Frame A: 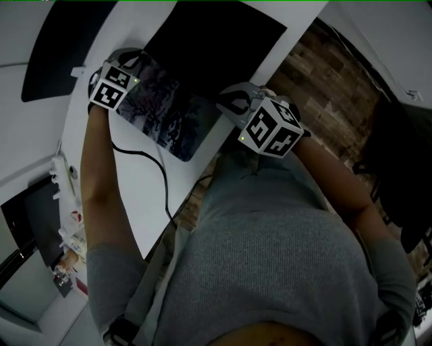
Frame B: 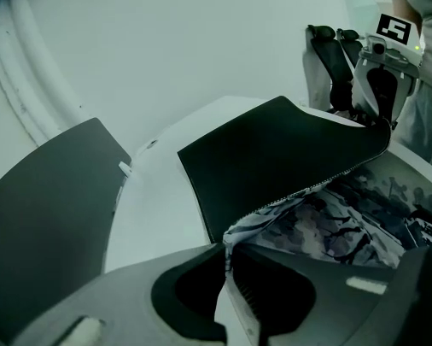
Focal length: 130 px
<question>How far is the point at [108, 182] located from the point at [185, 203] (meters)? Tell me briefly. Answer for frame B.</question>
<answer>0.310 meters</answer>
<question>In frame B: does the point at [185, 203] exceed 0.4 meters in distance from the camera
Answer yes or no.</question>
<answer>no</answer>
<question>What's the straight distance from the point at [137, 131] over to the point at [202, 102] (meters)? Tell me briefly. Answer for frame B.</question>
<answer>0.419 meters</answer>
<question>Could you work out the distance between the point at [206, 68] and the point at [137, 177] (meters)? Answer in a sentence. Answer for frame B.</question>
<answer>The distance is about 0.704 meters.</answer>
